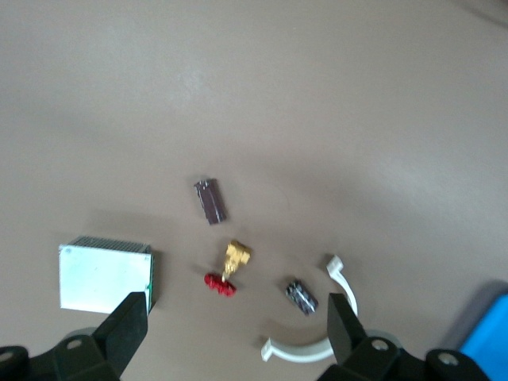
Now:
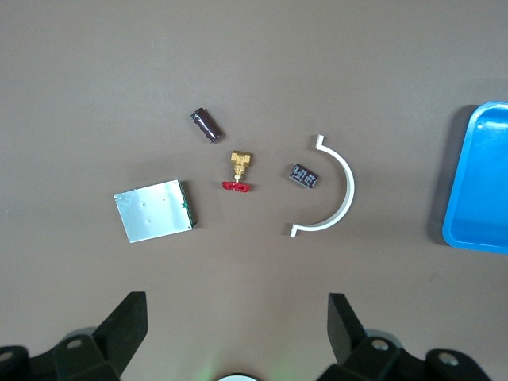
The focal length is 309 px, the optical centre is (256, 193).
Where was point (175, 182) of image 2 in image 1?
[147, 257]
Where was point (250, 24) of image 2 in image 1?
[309, 103]
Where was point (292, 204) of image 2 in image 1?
[276, 318]
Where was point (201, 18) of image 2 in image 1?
[252, 72]
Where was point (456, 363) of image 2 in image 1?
on the gripper
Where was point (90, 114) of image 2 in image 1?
[65, 128]
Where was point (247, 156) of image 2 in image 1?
[246, 255]
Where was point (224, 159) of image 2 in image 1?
[217, 243]
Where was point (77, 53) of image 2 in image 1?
[74, 46]
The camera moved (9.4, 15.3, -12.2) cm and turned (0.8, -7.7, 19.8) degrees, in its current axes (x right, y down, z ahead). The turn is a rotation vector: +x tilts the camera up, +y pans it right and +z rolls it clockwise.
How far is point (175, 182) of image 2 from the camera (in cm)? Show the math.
In image 1: (147, 257)
Lens distortion: small
Without the rotation = (147, 257) rotated by (-0.8, 7.7, -19.8) degrees = (218, 285)
Parallax in y = 285 - 182 = 103 px
Pixels from centre = 285 - 193 = 92 px
Depth = (focal length · move down - pixels from centre · move ahead) / parallax = (309 · 15.3 - 92 · (-12.2)) / 103 = (4727.7 - (-1122.4)) / 103 = 5850.1 / 103 = 56.8 cm
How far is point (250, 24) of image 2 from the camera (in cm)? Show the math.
In image 1: (309, 103)
Lens distortion: small
Without the rotation = (309, 103) rotated by (-0.8, 7.7, -19.8) degrees = (318, 85)
Parallax in x = 318 - 250 = 68 px
Pixels from centre = 318 - 256 = 62 px
Depth = (focal length · move right - pixels from centre · move ahead) / parallax = (309 · 9.4 - 62 · (-12.2)) / 68 = (2904.6 - (-756.4)) / 68 = 3661 / 68 = 53.8 cm
